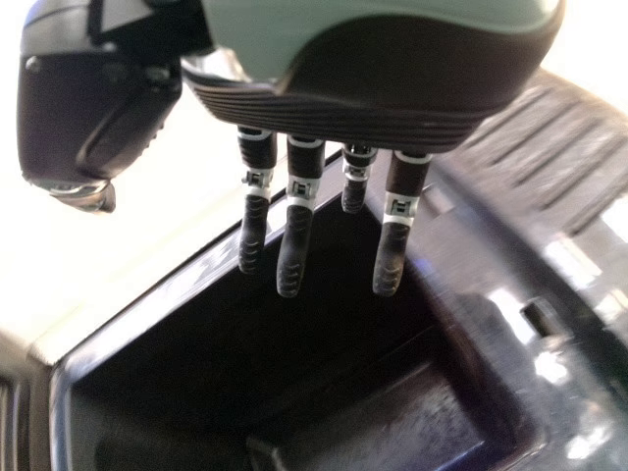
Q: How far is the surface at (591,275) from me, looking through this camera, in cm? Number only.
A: 11.6
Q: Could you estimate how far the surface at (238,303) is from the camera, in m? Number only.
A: 0.265
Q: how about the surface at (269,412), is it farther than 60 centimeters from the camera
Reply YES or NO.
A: NO
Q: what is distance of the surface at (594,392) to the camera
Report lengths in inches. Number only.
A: 4.5
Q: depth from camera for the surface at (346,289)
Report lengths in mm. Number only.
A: 312
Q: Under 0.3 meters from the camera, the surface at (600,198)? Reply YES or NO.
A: YES
